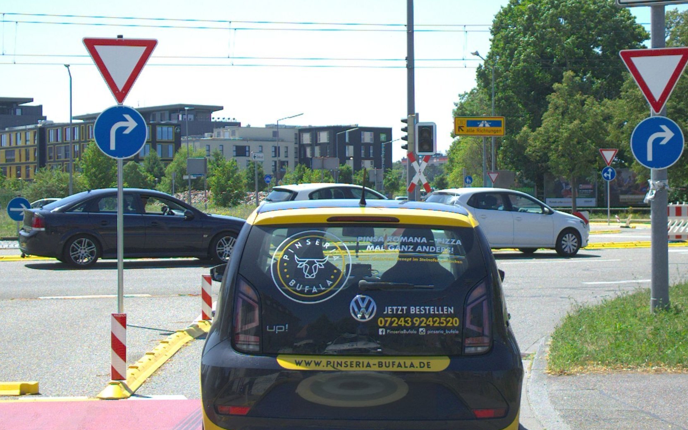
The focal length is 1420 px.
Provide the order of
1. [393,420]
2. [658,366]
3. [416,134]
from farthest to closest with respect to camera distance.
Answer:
[416,134] → [658,366] → [393,420]

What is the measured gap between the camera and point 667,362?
40.7 ft

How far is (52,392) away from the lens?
1074 cm

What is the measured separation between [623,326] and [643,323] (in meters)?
0.54

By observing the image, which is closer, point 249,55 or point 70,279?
point 249,55

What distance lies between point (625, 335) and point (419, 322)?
750 cm

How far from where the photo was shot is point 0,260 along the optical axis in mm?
27689

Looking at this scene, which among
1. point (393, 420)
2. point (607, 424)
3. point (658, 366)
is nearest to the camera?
point (393, 420)

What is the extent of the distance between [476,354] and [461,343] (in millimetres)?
85

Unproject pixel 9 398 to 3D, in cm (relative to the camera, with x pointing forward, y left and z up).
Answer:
(1037, 244, -133)

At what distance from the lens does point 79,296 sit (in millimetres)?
20083

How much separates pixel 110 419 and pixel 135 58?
7326 millimetres

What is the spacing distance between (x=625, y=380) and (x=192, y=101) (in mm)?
6580

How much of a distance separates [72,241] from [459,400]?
20.0 m

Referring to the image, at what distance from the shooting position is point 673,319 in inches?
598

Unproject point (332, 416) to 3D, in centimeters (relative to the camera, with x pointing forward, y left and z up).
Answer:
(644, 5, -91)

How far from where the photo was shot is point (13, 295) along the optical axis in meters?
20.2

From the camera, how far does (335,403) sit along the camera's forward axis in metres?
6.56

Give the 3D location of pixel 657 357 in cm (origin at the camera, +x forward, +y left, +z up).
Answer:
(1255, -278, -125)

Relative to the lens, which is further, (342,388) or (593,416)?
(593,416)

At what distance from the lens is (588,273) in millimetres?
24999

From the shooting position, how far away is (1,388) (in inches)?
419

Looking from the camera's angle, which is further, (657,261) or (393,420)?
(657,261)
